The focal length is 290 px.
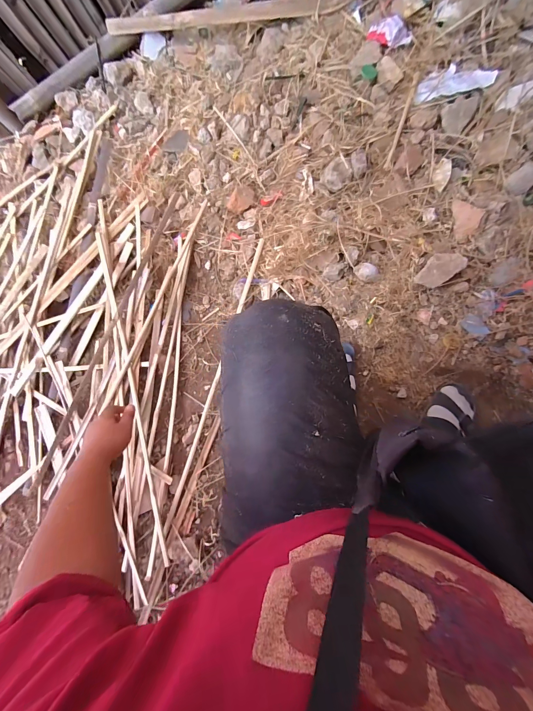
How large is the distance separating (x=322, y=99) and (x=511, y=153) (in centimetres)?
49.5

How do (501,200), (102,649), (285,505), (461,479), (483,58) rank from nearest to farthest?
1. (102,649)
2. (461,479)
3. (285,505)
4. (501,200)
5. (483,58)

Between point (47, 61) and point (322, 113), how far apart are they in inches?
31.86

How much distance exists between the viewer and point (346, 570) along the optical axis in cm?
21.1

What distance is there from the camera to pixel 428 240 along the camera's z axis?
0.739m

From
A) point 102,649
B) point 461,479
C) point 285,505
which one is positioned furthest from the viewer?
point 285,505

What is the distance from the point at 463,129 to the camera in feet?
2.355

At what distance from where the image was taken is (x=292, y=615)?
0.205 m

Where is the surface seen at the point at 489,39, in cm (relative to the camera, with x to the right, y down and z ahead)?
(57.2, -81.2, 74.8)

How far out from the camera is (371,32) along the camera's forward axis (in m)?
0.767

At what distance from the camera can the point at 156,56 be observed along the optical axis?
2.869 ft

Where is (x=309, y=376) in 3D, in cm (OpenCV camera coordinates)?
(5.4, 2.7, 36.3)

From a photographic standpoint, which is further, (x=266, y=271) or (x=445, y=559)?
(x=266, y=271)

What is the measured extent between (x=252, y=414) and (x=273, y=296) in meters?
0.476

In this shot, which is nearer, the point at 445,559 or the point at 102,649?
the point at 102,649

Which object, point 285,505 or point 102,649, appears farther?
point 285,505

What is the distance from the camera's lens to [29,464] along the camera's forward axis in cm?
82.6

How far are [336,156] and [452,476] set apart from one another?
804 millimetres

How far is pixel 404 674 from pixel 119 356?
0.792m

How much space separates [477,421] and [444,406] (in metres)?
0.086

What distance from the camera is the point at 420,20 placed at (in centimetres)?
77.5

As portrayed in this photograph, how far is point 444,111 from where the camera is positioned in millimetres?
717

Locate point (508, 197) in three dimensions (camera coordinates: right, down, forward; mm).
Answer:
(558, -365, 672)
